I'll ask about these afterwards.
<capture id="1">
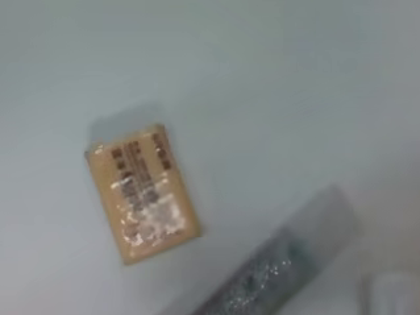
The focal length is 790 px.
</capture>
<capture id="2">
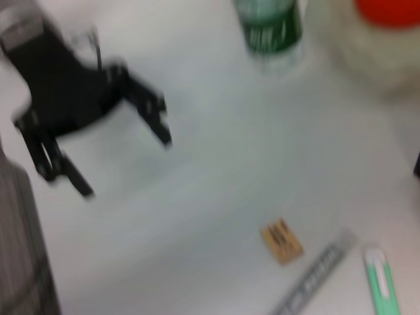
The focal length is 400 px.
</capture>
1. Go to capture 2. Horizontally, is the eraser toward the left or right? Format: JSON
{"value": "right"}
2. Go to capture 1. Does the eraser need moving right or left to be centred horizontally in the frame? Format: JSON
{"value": "right"}
